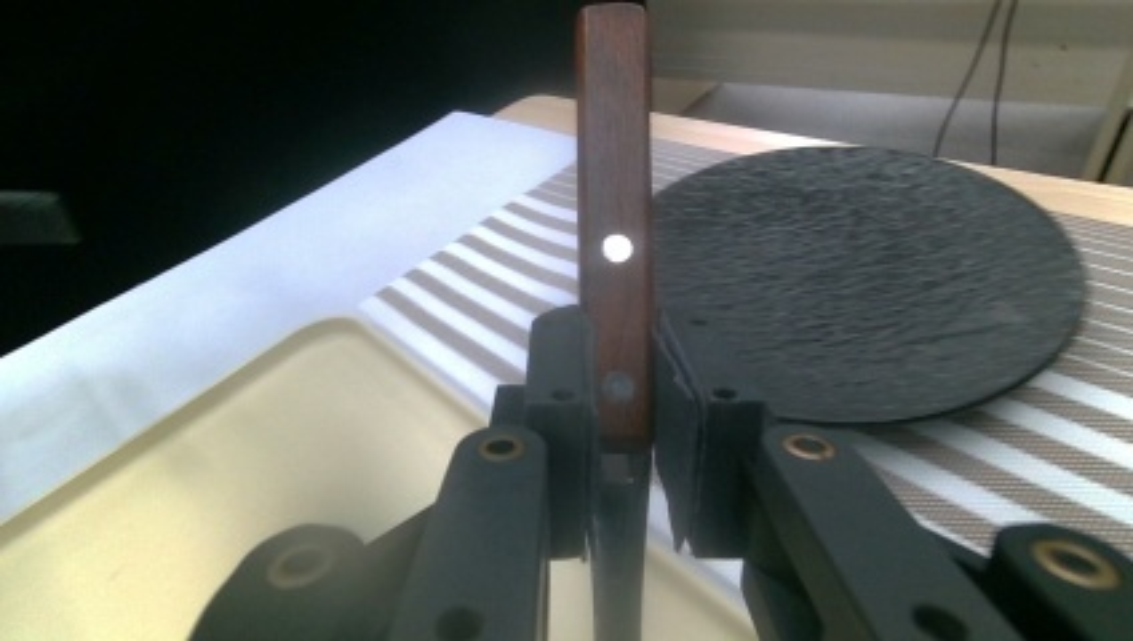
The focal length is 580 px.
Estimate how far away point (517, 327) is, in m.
0.32
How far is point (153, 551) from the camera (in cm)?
25.9
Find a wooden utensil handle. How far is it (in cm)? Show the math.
Location: (615, 193)
Edges: (581, 227), (648, 226)
Span in pixels = √((648 − 581)² + (227 − 226)²) = 67 px
Real span ≈ 1.0 cm
Depth = focal length × real span / span in pixels = 580 × 1.0 / 67 = 8.7 cm
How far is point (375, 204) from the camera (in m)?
0.48
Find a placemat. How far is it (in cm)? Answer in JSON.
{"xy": [1022, 460], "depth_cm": 20.4}
